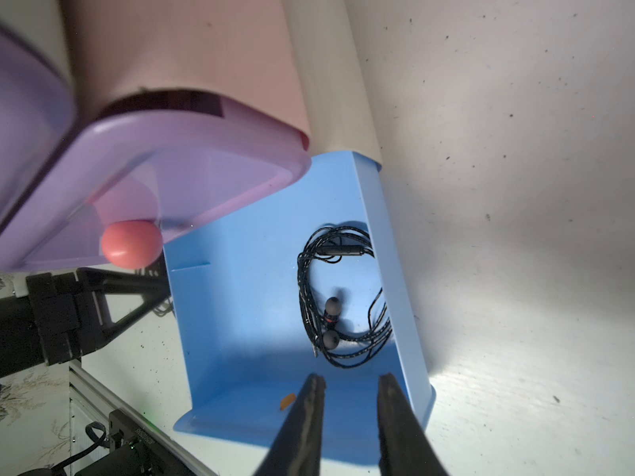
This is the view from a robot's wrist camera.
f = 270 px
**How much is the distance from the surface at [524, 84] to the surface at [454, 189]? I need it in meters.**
0.061 meters

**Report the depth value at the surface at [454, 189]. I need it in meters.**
0.154 meters

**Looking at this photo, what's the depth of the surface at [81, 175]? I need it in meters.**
0.083 meters

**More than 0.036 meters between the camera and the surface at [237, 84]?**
yes

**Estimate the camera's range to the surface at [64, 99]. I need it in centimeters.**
5.9 centimeters

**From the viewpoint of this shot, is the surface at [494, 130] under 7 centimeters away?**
no

